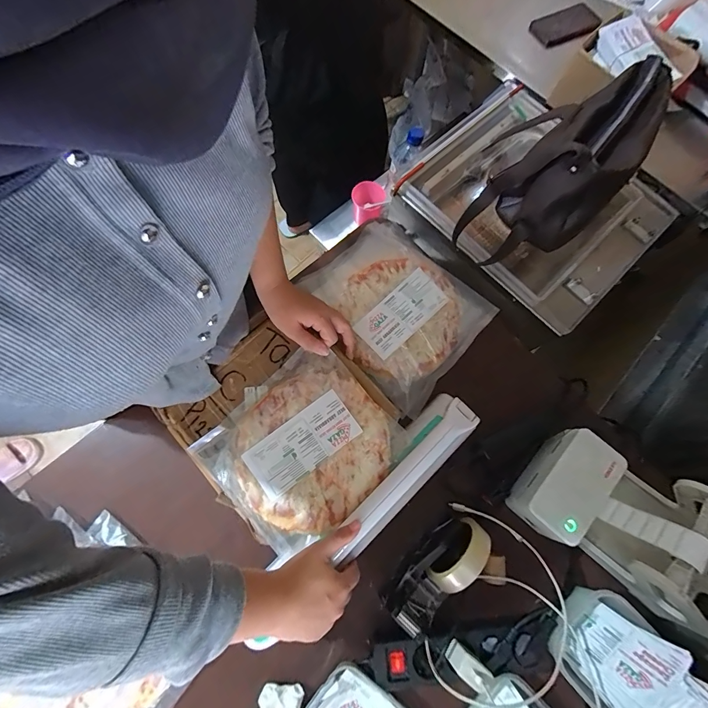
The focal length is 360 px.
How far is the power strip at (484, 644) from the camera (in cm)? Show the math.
Opposite edges: (368, 665), (557, 623)
Actual span ≈ 25.5 cm
Apparent span = √((557 - 368)² + (665 - 623)²) = 194 px
Depth = focal length × actual span / apparent span = 360 × 25.5 / 194 = 47.3 cm
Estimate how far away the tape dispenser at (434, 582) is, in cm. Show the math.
Opposite edges: (480, 525), (393, 619)
Actual span ≈ 17.4 cm
Apparent span = √((480 - 393)² + (619 - 525)²) = 128 px
Depth = focal length × actual span / apparent span = 360 × 17.4 / 128 = 48.9 cm
